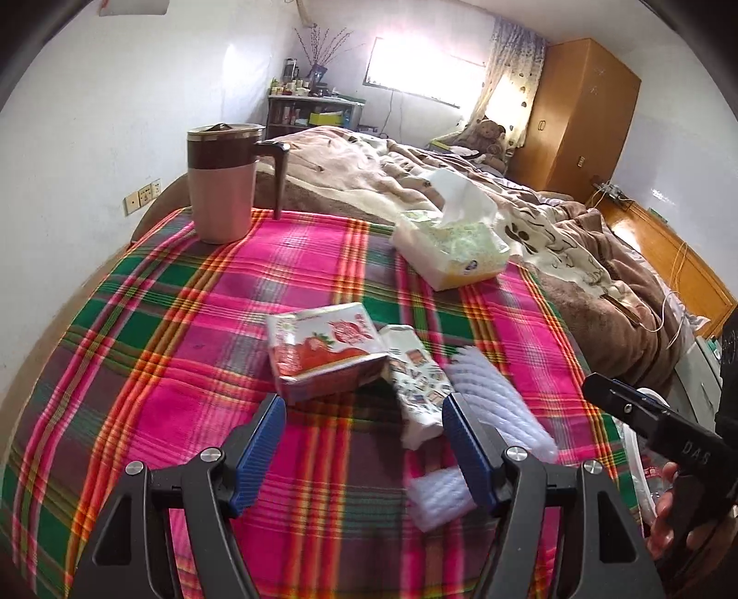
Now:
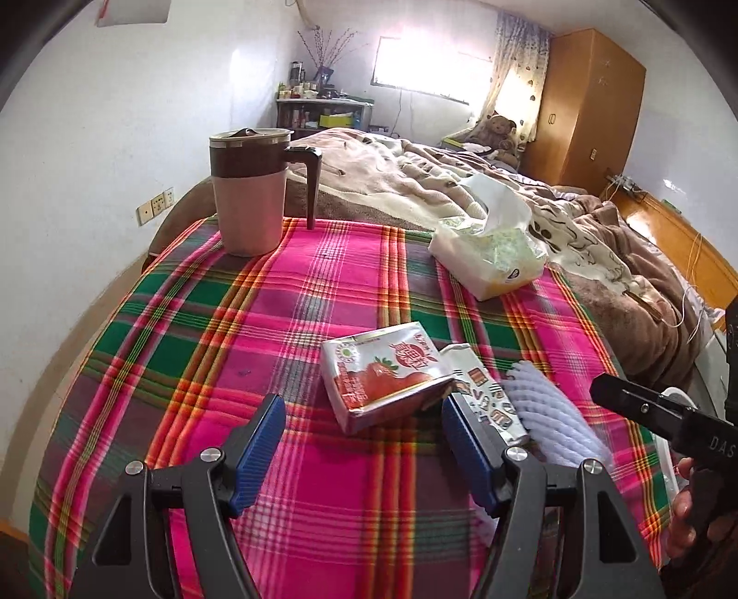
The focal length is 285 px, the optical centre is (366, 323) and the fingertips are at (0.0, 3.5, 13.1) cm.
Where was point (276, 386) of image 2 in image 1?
[226, 359]
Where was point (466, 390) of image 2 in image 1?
[401, 369]
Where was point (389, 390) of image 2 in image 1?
[321, 362]
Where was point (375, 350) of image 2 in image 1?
[314, 326]
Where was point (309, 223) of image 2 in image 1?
[275, 214]
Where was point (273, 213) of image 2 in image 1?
[241, 203]
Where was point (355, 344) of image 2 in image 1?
[296, 319]
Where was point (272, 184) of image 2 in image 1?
[241, 176]
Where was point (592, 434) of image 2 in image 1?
[530, 418]
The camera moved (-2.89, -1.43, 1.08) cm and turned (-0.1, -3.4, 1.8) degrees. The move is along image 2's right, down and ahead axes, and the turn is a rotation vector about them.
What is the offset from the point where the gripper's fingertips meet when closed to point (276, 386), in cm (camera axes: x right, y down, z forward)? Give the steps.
In image 1: (226, 359)
Lens distortion: too large to triangulate
Depth by eye ≈ 18.6 cm
Right of the camera ≈ -6.2 cm
Down from the camera ≈ 4.3 cm
Offset = (right, down, depth) − fingertips = (-6.2, 4.3, 18.6) − (0.0, 3.5, 13.1) = (-6.2, 0.8, 5.5) cm
If I closed now, would that point be between the fingertips? no
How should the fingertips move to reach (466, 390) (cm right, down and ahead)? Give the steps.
In image 1: (401, 369)
Lens distortion: too large to triangulate
Depth by eye ≈ 16.8 cm
Right of the camera ≈ 6.3 cm
Down from the camera ≈ 4.2 cm
Offset = (right, down, depth) − fingertips = (6.3, 4.2, 16.8) − (0.0, 3.5, 13.1) = (6.3, 0.7, 3.7) cm
If I closed now, would that point be between the fingertips? no
